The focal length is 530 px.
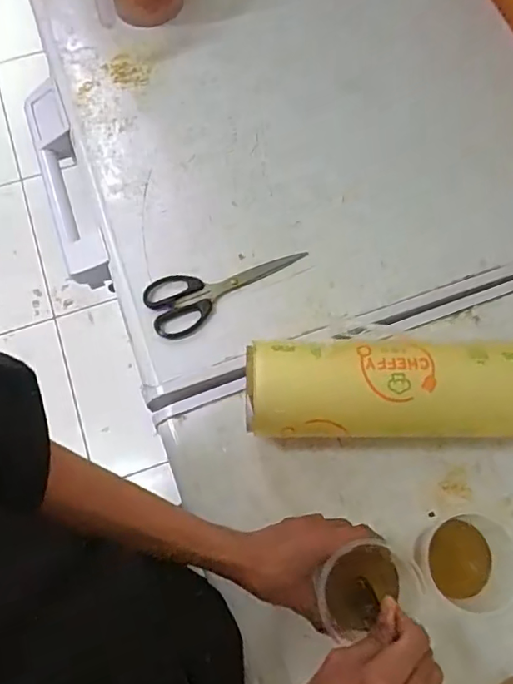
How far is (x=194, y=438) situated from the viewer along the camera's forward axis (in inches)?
22.98

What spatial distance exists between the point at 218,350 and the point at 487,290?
32.7 centimetres

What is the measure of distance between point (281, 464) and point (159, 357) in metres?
0.185

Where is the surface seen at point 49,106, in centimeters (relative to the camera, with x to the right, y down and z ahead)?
(-29.4, -33.4, 75.7)

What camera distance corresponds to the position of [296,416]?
0.508m

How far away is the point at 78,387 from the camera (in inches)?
59.96

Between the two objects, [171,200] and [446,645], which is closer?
[446,645]

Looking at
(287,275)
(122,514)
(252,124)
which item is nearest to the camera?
(122,514)

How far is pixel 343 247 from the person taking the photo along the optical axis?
654mm

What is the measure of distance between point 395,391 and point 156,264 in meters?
0.326

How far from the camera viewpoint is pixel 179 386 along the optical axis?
23.71 inches

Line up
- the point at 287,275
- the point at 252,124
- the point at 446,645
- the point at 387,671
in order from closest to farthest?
1. the point at 387,671
2. the point at 446,645
3. the point at 287,275
4. the point at 252,124

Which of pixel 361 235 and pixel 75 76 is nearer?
pixel 361 235

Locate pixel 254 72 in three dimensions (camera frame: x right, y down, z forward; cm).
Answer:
(-0.3, -37.4, 74.1)

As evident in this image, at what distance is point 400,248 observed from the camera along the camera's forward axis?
658 mm

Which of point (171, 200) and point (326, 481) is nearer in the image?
point (326, 481)

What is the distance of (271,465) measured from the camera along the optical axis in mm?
577

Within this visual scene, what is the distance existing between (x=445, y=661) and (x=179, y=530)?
0.971 ft

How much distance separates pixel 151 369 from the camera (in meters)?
0.611

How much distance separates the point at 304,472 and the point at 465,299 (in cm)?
28.0

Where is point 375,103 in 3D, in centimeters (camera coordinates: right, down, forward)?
(16.4, -32.9, 73.5)

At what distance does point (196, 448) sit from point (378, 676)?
29.9 centimetres

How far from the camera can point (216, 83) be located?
2.412 feet
